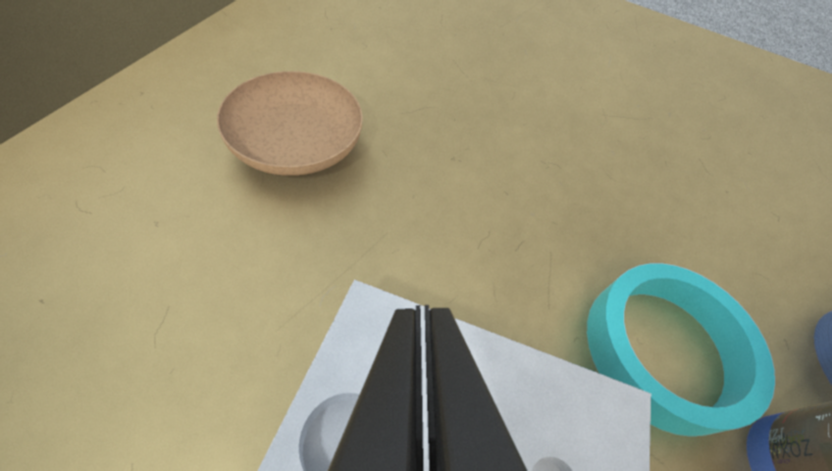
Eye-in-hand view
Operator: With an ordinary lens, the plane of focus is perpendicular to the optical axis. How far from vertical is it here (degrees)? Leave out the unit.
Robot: 56
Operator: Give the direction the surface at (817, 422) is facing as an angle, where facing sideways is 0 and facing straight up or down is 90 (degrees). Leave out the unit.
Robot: 0
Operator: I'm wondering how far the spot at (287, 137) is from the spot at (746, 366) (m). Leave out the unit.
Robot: 0.329
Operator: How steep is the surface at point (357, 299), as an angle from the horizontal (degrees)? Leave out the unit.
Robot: 0
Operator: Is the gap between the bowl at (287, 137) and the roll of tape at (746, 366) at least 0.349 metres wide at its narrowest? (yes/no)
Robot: no
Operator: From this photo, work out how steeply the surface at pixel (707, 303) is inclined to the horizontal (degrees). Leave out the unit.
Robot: 90
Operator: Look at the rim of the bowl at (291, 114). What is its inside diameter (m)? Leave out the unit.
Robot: 0.097
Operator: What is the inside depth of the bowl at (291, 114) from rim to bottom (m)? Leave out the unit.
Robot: 0.019
